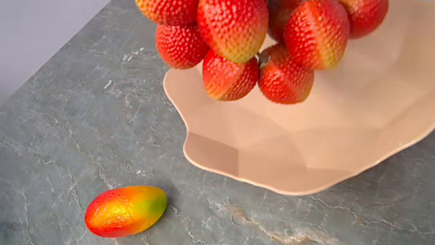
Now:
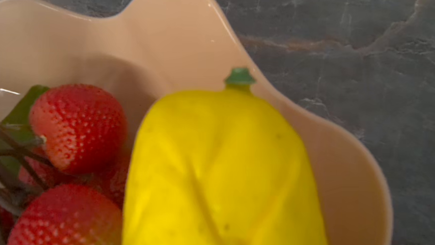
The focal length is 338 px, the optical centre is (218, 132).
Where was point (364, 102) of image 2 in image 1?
out of view
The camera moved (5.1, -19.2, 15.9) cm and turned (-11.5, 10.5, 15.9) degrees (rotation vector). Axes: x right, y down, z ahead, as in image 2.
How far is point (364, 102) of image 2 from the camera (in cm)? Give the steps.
Match in image 1: out of view, so can't triangulate
Depth ≈ 16.8 cm
